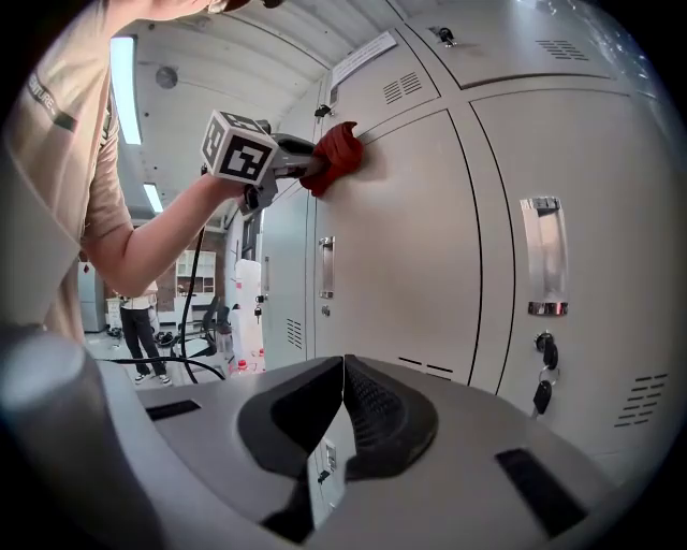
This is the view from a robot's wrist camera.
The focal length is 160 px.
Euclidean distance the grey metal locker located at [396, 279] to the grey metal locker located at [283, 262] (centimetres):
30.0
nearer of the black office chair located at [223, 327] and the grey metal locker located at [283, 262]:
grey metal locker
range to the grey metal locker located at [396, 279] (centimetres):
19.1
